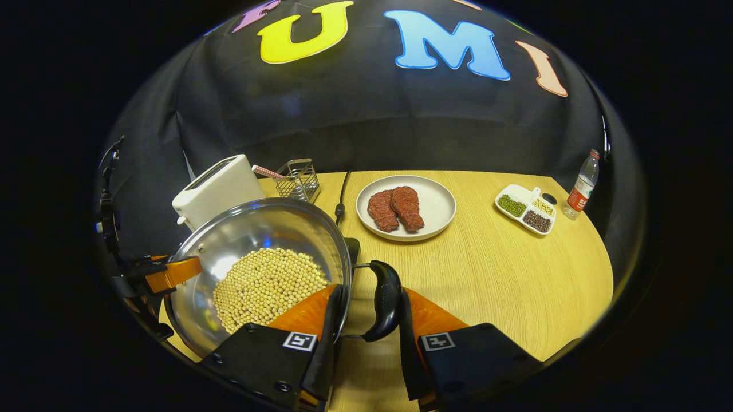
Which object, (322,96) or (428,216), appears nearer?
(428,216)

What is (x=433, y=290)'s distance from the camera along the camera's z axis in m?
0.234

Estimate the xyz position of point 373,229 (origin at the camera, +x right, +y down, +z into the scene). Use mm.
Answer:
(10, 37, 319)

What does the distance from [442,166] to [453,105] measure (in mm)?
221

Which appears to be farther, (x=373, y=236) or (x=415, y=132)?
(x=415, y=132)

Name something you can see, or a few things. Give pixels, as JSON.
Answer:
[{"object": "wooden table", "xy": [515, 286]}]

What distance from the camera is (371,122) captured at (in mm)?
467

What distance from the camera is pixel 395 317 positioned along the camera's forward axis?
0.097 meters

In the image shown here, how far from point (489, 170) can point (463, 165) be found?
10.2 centimetres

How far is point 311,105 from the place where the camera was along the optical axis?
1.458ft

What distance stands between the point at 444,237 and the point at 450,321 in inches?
10.08

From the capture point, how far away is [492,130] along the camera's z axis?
0.409 meters

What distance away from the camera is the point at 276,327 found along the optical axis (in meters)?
0.070

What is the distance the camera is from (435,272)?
25.9 cm

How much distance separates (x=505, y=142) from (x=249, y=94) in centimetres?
85.4

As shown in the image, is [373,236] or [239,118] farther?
[239,118]

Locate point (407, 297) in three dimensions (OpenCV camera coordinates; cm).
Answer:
(2.7, 6.8, 11.1)

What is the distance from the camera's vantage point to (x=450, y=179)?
0.468 metres
